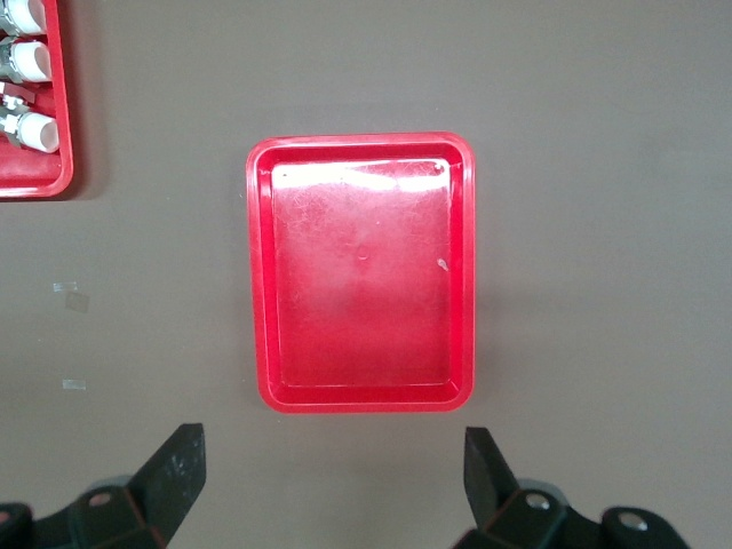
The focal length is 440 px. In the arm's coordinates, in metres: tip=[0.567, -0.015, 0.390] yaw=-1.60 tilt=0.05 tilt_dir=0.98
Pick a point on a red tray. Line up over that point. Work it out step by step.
Red tray: at (361, 220)
Going straight down, the gripper lands at: (370, 295)
Offset right in the picture ≈ -0.010 m
Offset up in the picture ≈ 0.095 m
Picture right, in the arm's axes = (cos(yaw), sin(yaw)) = (cos(-1.60), sin(-1.60)) = (-0.029, -1.000)
Picture up, in the arm's axes = (-sin(yaw), cos(yaw)) = (1.000, -0.029)
Move = offset right × picture right + offset up × picture up = -0.010 × (-0.029, -1.000) + 0.095 × (1.000, -0.029) = (0.095, 0.007) m
New position = tip + move = (0.567, -0.015) + (0.095, 0.007) = (0.662, -0.008) m
Distance to move = √(0.095² + 0.007²) = 0.095 m
Lined up before moving (within 0.02 m)? 0.095 ≥ 0.02, so no
